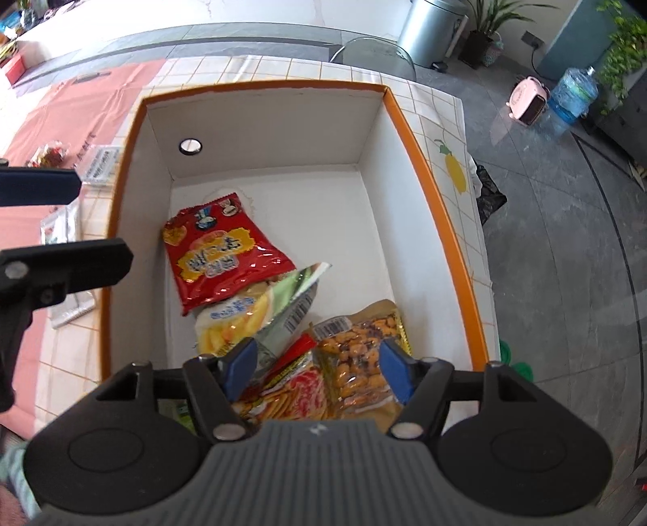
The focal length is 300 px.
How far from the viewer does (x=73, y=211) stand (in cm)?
25.5

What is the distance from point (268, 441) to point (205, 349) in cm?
13.7

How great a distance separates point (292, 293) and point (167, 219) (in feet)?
0.576

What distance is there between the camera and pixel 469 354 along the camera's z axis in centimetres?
16.8

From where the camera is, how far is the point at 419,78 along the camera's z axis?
3.626 ft

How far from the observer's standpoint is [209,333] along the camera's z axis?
0.586 feet

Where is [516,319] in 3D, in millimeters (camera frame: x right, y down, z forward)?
(585, 137, 750)

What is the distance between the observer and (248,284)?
0.217 m

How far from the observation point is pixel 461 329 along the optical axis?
17.6 centimetres

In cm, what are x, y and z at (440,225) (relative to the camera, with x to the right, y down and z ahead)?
(8.1, -3.2, 19.1)

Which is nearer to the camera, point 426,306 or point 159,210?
point 426,306

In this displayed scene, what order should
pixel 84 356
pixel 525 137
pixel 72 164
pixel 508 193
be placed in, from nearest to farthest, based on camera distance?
pixel 84 356
pixel 72 164
pixel 508 193
pixel 525 137

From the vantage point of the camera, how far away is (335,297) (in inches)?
10.73

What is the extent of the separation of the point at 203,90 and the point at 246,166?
0.358 feet

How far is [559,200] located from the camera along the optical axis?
977 mm

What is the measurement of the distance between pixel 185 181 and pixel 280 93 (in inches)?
5.58

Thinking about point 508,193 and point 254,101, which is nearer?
point 254,101

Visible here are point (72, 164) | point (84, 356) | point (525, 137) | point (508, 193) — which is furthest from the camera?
point (525, 137)

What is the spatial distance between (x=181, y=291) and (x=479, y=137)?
4.035ft

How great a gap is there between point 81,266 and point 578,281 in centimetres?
131.7

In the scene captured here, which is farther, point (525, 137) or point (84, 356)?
point (525, 137)

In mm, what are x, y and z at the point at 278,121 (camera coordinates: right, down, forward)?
(-37, -136, 249)

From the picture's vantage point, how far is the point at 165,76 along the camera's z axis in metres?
0.353
